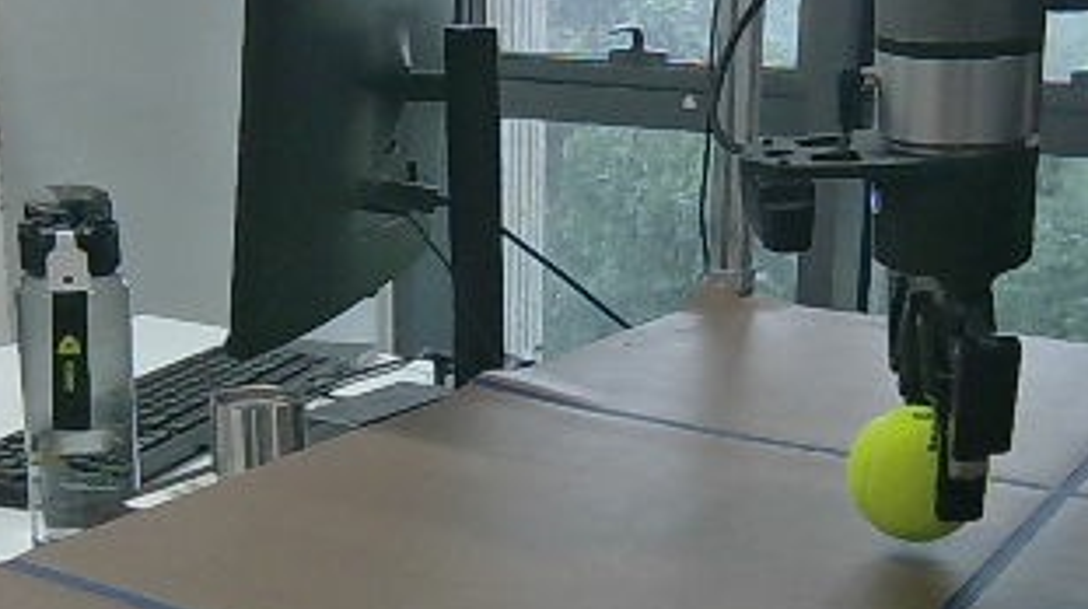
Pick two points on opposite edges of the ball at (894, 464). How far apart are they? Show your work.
Physical size ≈ 6.3 cm
Edges: (883, 413), (912, 539)
Size in the image = √((912 - 883)² + (539 - 413)²) = 129 px
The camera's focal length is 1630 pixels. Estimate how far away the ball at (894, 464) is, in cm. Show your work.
Distance from the camera = focal length × physical size / size in the image = 1630 × 6.3 / 129 = 79.6 cm
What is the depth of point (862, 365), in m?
1.19
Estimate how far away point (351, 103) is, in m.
1.14
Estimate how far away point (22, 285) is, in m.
1.00
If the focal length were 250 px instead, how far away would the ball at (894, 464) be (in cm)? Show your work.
Distance from the camera = focal length × physical size / size in the image = 250 × 6.3 / 129 = 12.2 cm
